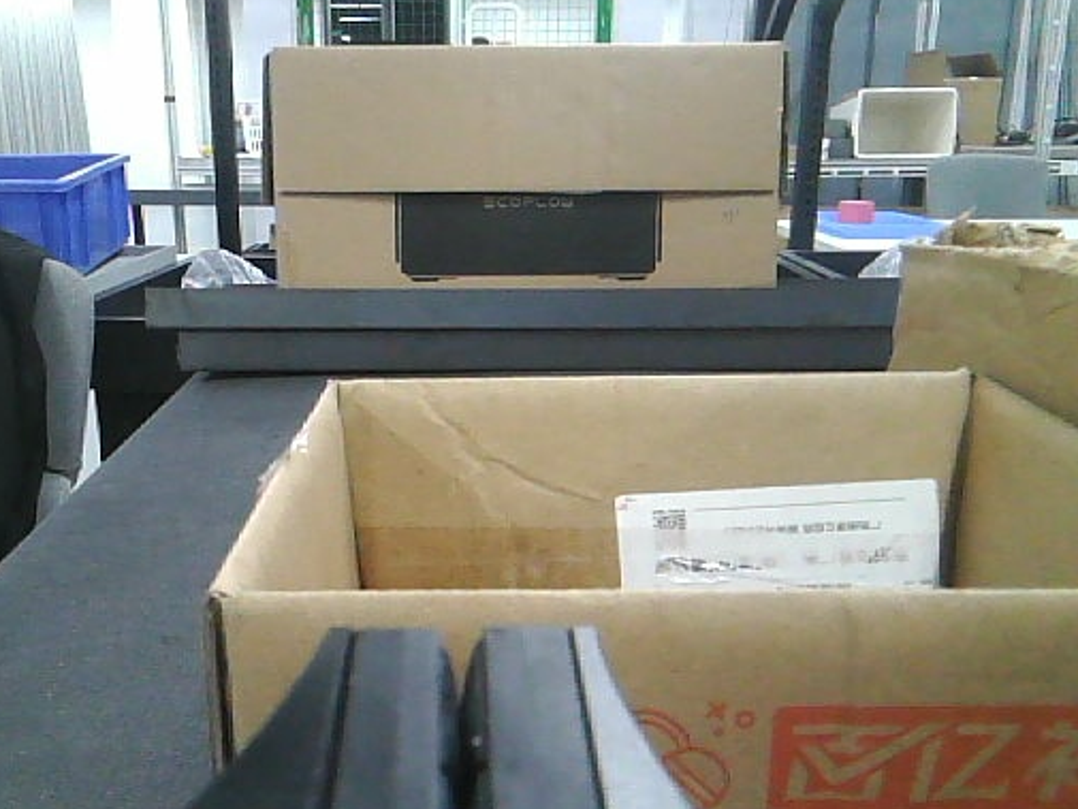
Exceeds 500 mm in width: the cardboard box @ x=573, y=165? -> no
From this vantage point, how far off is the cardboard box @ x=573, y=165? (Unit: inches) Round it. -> Roughly 38 in from the viewpoint.
